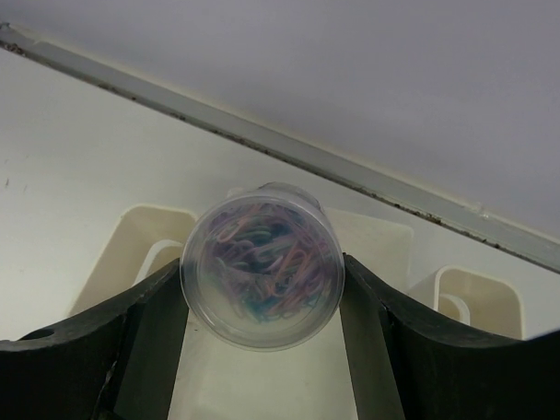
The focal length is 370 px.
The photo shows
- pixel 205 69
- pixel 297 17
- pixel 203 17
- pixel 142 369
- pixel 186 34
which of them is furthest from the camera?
pixel 205 69

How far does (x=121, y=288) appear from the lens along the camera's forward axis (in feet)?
0.599

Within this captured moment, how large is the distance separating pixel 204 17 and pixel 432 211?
0.896ft

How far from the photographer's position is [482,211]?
0.358m

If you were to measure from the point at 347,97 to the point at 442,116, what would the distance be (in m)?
0.079

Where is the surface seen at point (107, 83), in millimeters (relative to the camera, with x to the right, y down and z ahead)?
(-198, -145, 416)

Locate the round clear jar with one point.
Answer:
(262, 274)

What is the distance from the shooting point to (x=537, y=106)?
0.251 meters

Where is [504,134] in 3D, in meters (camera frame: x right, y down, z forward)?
(0.173, -0.059, 0.281)

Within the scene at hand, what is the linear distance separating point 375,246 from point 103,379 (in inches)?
7.62

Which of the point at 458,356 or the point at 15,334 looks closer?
the point at 458,356

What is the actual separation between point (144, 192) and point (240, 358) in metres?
0.177

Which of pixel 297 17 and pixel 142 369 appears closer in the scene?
pixel 142 369

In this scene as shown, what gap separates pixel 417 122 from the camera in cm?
30.7

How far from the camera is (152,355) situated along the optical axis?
10.0 centimetres

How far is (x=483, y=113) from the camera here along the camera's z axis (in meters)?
0.273

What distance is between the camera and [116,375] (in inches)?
3.08

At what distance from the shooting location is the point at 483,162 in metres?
0.314
